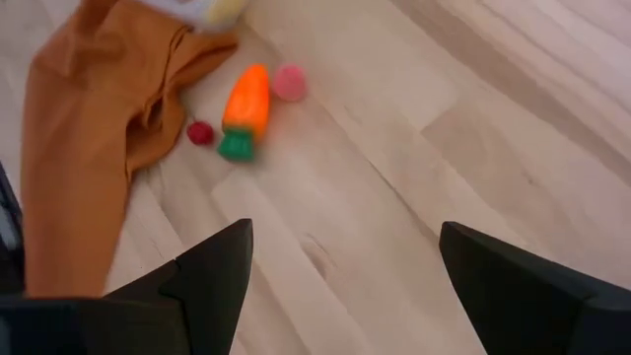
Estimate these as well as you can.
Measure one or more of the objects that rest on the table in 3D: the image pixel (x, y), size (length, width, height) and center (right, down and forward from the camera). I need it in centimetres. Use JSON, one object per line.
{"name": "orange toy carrot", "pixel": [245, 116], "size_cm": [8.8, 3.3, 3.5], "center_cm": [-5.6, -5.6, 28.9]}
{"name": "pink ball", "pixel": [288, 83], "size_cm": [3.0, 2.7, 2.4], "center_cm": [-2.3, -8.4, 29.3]}
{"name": "small red berry", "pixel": [199, 132], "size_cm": [2.2, 2.0, 1.8], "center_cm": [-10.7, -4.1, 30.7]}

